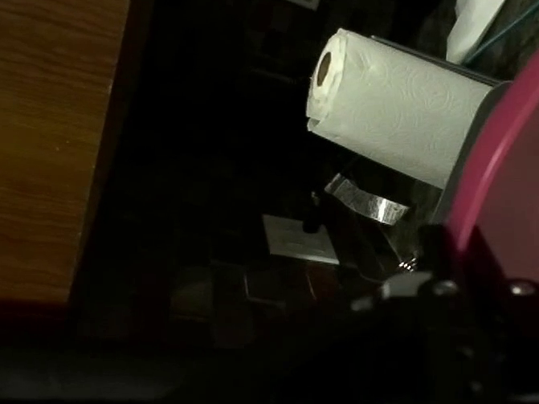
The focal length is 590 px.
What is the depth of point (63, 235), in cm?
58.9
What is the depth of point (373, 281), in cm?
93.7
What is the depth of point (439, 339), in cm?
10.1
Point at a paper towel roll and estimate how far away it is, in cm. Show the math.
Location: (393, 105)
Edges: (370, 158), (412, 55)
Apparent size = sqrt((412 - 370)^2 + (158 - 55)^2) = 111 px
Physical size: about 12.9 cm
Distance from the camera = focal length * physical size / apparent size = 590 * 12.9 / 111 = 68.6 cm
